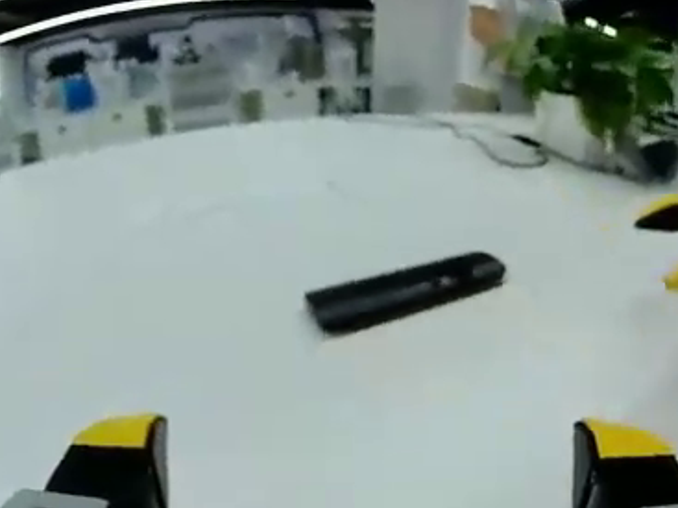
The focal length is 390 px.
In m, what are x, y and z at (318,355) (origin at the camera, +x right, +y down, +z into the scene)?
(-0.012, 0.059, 0.224)

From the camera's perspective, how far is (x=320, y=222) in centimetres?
39.2

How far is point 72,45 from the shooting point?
304.8 cm

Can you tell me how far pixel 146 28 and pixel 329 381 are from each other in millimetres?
4407

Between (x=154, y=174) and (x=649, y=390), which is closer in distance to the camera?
(x=649, y=390)

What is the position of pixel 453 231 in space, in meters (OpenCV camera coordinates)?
(0.112, -0.021, 0.372)

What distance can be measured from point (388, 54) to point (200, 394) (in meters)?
3.70

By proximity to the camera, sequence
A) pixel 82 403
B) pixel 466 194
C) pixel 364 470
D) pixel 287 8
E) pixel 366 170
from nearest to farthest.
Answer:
pixel 364 470, pixel 82 403, pixel 466 194, pixel 366 170, pixel 287 8

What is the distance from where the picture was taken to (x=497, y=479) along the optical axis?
14.3 centimetres

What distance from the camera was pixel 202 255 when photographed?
0.33m

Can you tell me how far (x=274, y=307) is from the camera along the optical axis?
0.877 feet

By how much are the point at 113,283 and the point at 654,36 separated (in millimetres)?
934

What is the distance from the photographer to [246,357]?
8.74 inches

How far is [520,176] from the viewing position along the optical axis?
552 millimetres

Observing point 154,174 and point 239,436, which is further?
point 154,174

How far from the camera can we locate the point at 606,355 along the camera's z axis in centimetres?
20.1

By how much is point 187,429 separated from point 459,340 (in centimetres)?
16.4

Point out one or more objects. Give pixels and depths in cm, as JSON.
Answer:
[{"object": "black remote", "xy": [405, 290], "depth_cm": 26.1}]
